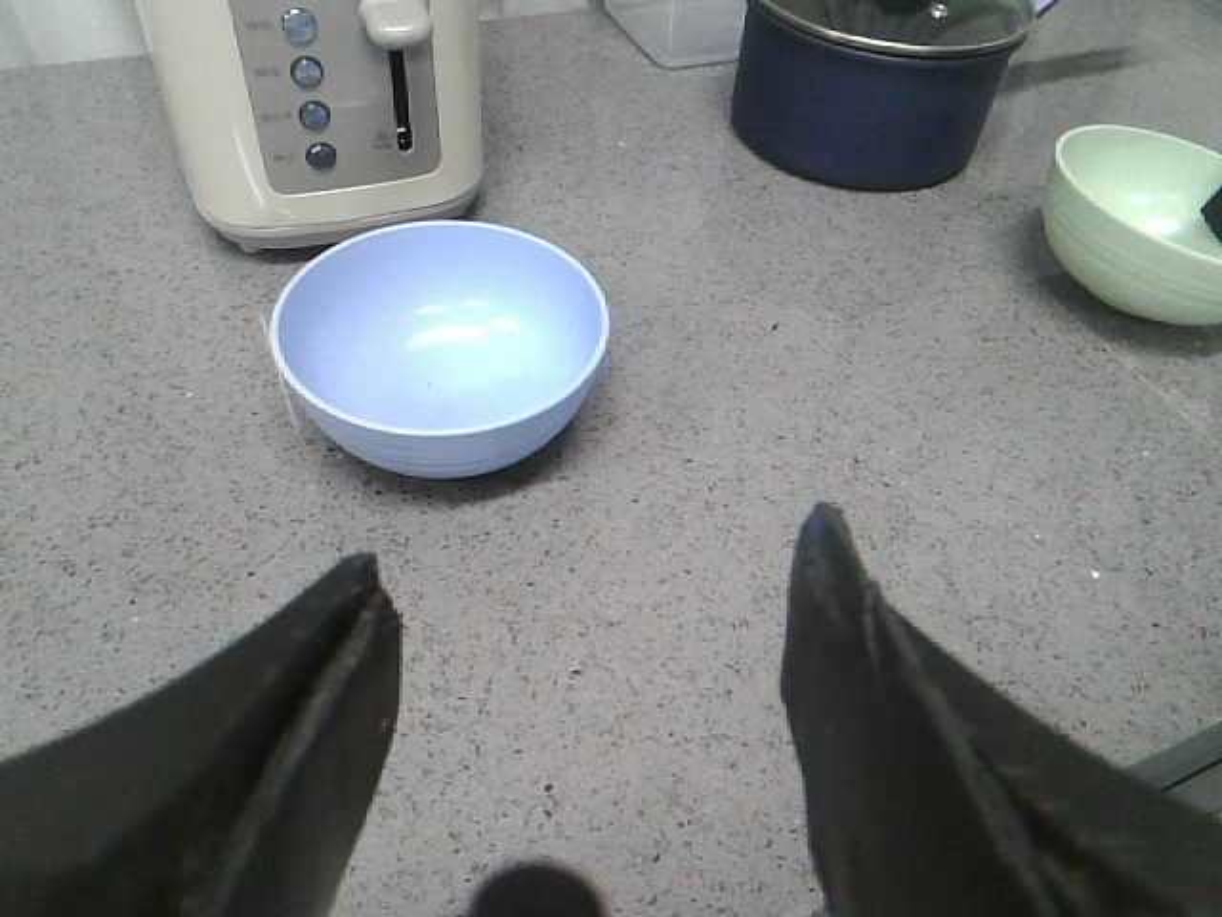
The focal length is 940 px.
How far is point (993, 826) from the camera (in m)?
0.067
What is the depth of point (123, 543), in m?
0.360
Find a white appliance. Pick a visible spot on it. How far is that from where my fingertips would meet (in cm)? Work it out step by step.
Where the fingertips would meet: pixel (608, 687), depth ≈ 11.6 cm
White appliance: pixel (325, 115), depth ≈ 43.2 cm
Ahead = object depth - fingertip depth = 43.2 - 11.6 = 31.6 cm
Right of the fingertips ≈ -13.0 cm
Down from the fingertips ≈ -17.2 cm
Distance = √(ahead² + right² + down²) = √(31.6² + (-13.0)² + (-17.2)²) = 38.3 cm
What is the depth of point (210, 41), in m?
0.397
